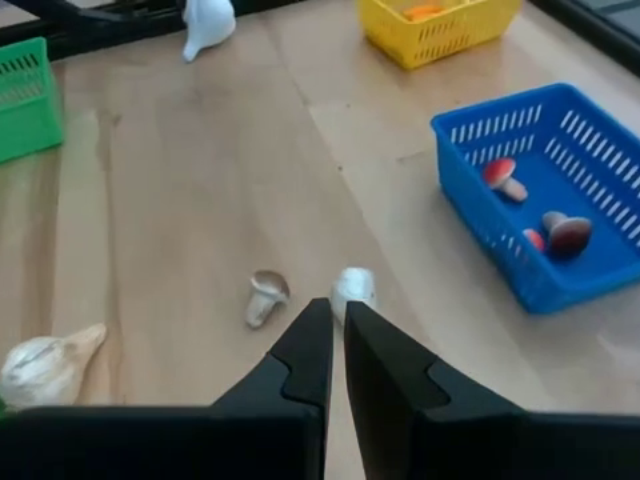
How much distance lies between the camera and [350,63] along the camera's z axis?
45.7 cm

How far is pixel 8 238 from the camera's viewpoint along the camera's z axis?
1.105 ft

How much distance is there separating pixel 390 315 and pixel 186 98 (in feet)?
1.020

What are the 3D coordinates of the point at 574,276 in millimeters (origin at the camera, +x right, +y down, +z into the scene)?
(164, 24, 286)

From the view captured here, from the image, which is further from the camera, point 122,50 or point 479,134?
point 122,50

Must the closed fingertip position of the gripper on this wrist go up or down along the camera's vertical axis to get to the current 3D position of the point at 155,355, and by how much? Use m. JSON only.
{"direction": "down", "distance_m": 0.055}

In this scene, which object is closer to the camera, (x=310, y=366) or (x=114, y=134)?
(x=310, y=366)

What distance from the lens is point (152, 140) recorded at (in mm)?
400

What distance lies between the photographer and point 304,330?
3.31 inches

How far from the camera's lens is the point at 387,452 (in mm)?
73

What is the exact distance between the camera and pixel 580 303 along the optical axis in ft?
0.915

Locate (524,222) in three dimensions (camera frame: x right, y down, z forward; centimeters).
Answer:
(14.7, -1.3, 31.7)

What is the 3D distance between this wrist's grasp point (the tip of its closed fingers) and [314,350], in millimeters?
35

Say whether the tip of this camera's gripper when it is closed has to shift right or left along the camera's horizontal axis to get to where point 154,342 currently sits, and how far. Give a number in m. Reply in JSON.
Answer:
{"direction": "left", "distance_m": 0.114}

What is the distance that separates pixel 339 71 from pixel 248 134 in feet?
0.416

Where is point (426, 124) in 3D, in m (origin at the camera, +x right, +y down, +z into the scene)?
(0.094, -0.103, 0.391)

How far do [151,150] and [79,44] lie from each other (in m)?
0.227

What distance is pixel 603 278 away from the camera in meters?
0.224

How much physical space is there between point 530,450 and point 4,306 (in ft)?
1.180

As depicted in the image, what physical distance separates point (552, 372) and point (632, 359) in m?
0.048

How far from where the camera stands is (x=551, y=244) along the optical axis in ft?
0.957

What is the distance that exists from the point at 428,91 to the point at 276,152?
6.39 inches

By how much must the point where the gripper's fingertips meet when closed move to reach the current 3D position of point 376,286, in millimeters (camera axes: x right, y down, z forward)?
(32, 12, 184)

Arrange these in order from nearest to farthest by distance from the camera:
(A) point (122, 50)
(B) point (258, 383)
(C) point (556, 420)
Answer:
(C) point (556, 420), (B) point (258, 383), (A) point (122, 50)

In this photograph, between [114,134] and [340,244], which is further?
[114,134]

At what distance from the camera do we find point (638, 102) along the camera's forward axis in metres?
0.394

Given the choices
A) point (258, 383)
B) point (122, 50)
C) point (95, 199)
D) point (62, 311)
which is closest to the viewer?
point (258, 383)
